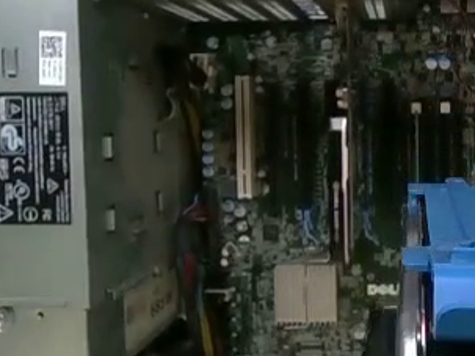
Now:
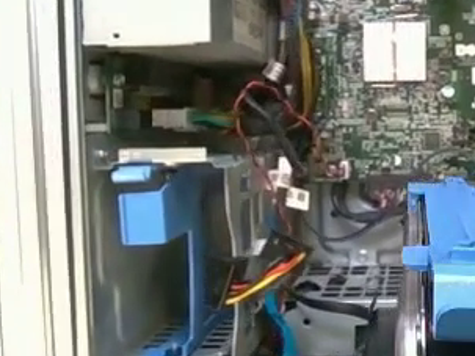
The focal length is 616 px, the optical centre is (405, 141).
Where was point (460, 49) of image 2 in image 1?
[371, 289]
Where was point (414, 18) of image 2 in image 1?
[325, 262]
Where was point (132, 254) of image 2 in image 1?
out of view
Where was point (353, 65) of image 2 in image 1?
[267, 302]
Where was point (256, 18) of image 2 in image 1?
[160, 291]
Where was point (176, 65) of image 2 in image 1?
hidden
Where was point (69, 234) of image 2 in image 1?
out of view
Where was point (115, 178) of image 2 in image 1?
out of view
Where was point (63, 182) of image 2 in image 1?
out of view
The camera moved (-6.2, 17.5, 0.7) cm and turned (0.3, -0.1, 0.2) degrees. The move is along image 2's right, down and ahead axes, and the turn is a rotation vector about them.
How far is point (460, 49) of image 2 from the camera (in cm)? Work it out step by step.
In image 1: (371, 289)
Lens distortion: small
With the camera's turn undone = (371, 289) rotated by (-0.3, 0.1, -0.2) degrees = (373, 293)
Disparity in y = 293 - 49 = 244 px
Pixels from centre = 293 - 141 = 152 px
Depth = (focal length * move down - pixels from centre * move ahead) / disparity = (616 * 17.5 - 152 * 0.7) / 244 = (10780 - 106.4) / 244 = 10673.6 / 244 = 43.7 cm
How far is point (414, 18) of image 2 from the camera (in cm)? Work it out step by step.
In image 1: (325, 262)
Lens distortion: small
With the camera's turn undone = (325, 262) rotated by (-0.3, 0.1, -0.2) degrees = (326, 266)
Disparity in y = 266 - 18 = 248 px
Pixels from centre = 266 - 141 = 125 px
Depth = (focal length * move down - pixels from centre * move ahead) / disparity = (616 * 17.5 - 125 * 0.7) / 248 = (10780 - 87.5) / 248 = 10692.5 / 248 = 43.1 cm
